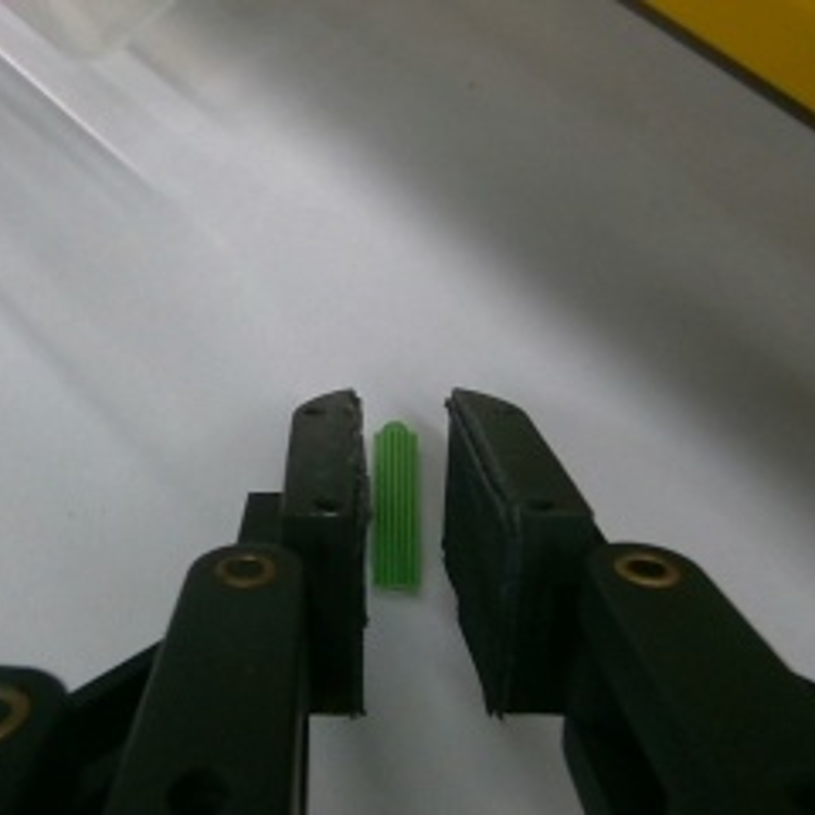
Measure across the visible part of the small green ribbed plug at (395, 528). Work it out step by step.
True size ≈ 2.5 cm
Edges: (395, 422), (395, 589)
Size in pixels = 589 − 422 = 167 px
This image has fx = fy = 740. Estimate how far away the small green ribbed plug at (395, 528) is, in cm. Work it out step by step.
Distance = focal length × true size / size in pixels = 740 × 2.5 / 167 = 11.1 cm
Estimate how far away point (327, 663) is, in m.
0.076
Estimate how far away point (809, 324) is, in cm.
12.0
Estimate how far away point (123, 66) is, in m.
0.143
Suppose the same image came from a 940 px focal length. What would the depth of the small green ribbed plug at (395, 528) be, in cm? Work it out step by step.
Distance = focal length × true size / size in pixels = 940 × 2.5 / 167 = 14.1 cm
